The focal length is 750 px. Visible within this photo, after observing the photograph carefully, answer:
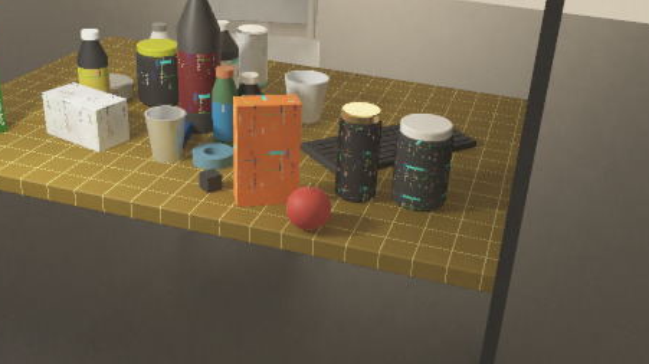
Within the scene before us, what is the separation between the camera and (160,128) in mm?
1214

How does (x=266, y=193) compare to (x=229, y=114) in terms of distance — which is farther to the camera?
(x=229, y=114)

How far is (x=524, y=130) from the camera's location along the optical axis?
0.888m

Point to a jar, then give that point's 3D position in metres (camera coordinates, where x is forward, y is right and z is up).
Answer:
[359,151], at (1.115, 0.052, 0.045)

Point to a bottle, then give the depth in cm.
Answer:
[92, 62], 136.4 cm

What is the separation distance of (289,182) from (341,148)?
93mm

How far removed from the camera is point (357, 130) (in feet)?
3.608

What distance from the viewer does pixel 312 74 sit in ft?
4.807

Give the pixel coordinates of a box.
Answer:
(266,148)

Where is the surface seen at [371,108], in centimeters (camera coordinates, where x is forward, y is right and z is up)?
(112.2, 7.1, 11.1)

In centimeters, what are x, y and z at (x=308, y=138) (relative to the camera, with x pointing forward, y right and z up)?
(137.4, -2.9, 8.0)

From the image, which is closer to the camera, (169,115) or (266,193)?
(266,193)

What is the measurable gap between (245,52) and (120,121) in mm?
363

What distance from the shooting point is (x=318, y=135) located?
138.8 cm

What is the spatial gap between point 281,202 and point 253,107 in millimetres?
162

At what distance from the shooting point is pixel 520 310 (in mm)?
2048

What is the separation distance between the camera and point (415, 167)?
3.632 feet

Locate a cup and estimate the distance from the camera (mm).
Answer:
(308, 92), 1403 mm

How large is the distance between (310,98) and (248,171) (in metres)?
0.347

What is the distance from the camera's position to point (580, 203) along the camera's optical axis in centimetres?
264.2
